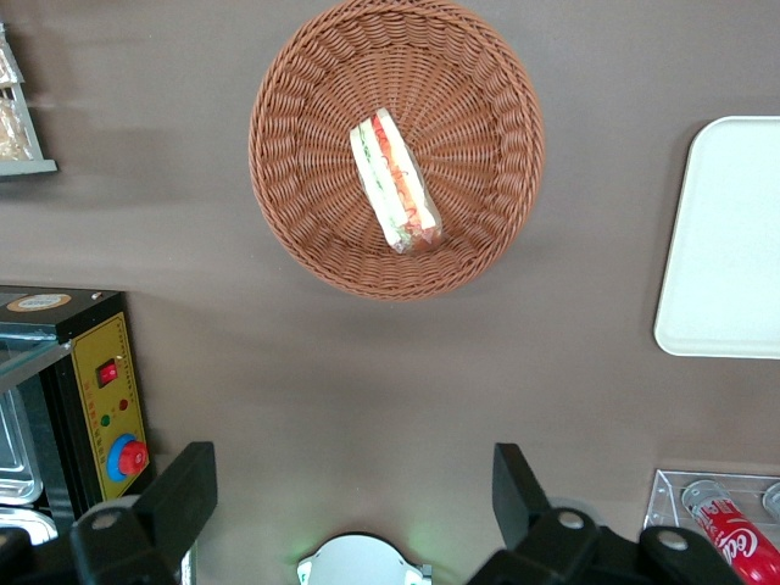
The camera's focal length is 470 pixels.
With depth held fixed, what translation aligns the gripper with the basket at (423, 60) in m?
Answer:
0.045m right; 0.238m up.
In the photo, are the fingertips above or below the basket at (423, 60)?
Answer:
Below.
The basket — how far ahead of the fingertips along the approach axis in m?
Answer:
Roughly 0.355m.
